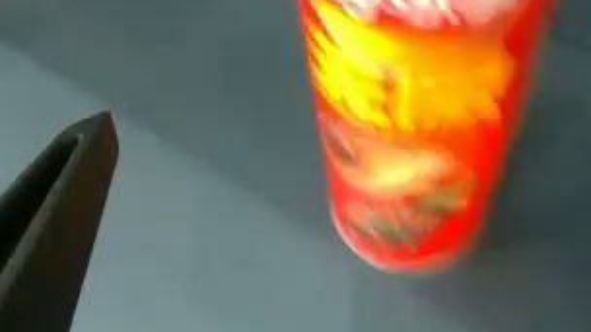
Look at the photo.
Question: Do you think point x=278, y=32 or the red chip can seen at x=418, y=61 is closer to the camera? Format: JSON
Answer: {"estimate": "red chip can seen at x=418, y=61"}

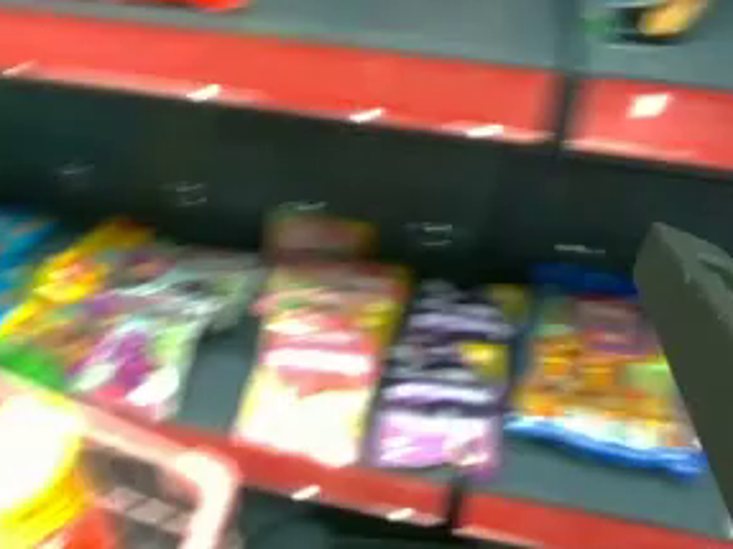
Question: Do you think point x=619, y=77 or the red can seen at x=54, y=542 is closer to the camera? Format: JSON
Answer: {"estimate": "red can seen at x=54, y=542"}

